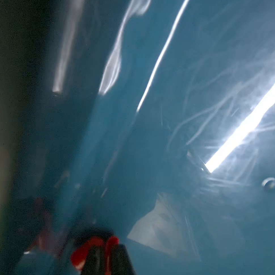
[INFO] distance camera to the spot at pixel (187, 9): 6.8 cm
[INFO] foreground pick, the spot at pixel (262, 274) vs the spot at pixel (219, 42): the spot at pixel (219, 42)
[INFO] the spot at pixel (79, 87) z distance from camera: 7.5 cm
